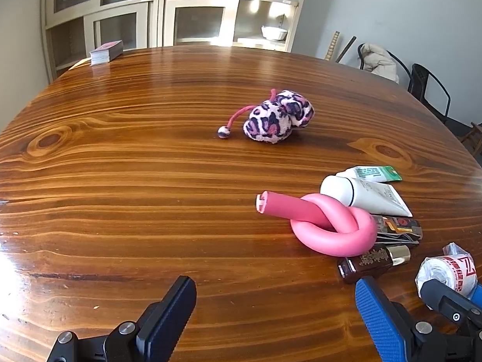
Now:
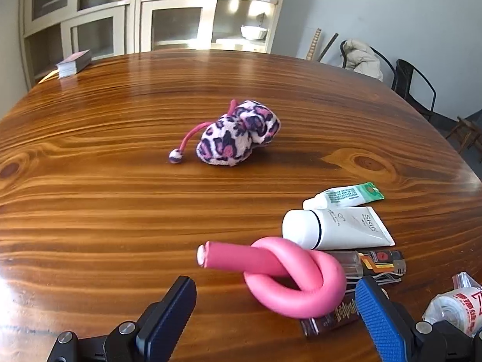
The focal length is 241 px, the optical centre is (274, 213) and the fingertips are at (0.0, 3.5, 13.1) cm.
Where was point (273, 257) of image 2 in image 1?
[317, 207]
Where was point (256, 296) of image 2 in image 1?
[301, 238]
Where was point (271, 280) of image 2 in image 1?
[314, 226]
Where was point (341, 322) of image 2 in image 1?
[374, 265]
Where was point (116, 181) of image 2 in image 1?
[169, 149]
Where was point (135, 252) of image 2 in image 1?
[191, 205]
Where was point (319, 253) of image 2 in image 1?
[353, 208]
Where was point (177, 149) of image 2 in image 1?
[225, 126]
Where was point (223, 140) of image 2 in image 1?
[269, 119]
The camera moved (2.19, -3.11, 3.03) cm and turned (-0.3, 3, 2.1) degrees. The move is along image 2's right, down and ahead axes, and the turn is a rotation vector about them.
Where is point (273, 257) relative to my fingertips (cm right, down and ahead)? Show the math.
Same point in image 1: (317, 207)
Lens distortion: small
Without the rotation = (317, 207) rotated by (0.3, -3, -2.1) degrees = (304, 204)
Disparity in y = 204 - 257 = -53 px
Pixels from centre = 204 - 213 = -9 px
Depth = (focal length · move down - pixels from centre · move ahead) / disparity = (241 · (-3.11) - (-9) · 3.03) / (-53) = (-749.51 - (-27.27)) / (-53) = -722.24 / (-53) = 13.6 cm
Right of the camera = (x - centre x) · depth / focal length = (273 - 274) · 13.6 / 241 = -0.1 cm
Down from the camera = (y - centre y) · depth / focal length = (257 - 213) · 13.6 / 241 = 2.5 cm
Offset = (right, down, depth) - fingertips = (-0.1, 2.5, 13.6) - (0.0, 3.5, 13.1) = (-0.1, -1.0, 0.5) cm
Would the fingertips close on that exact spot? maybe
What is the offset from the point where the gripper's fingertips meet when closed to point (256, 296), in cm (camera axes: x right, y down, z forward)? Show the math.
Same point in image 1: (301, 238)
Lens distortion: small
Without the rotation = (301, 238) rotated by (0.3, -3, -2.1) degrees = (289, 236)
Disparity in y = 236 - 296 = -60 px
Pixels from centre = 236 - 213 = 23 px
Depth = (focal length · move down - pixels from centre · move ahead) / disparity = (241 · (-3.11) - 23 · 3.03) / (-60) = (-749.51 - 69.69) / (-60) = -819.2 / (-60) = 13.7 cm
Right of the camera ≈ -1.1 cm
Down from the camera ≈ 4.9 cm
Offset = (right, down, depth) - fingertips = (-1.1, 4.9, 13.7) - (0.0, 3.5, 13.1) = (-1.1, 1.4, 0.6) cm
Would the fingertips close on that exact spot? maybe
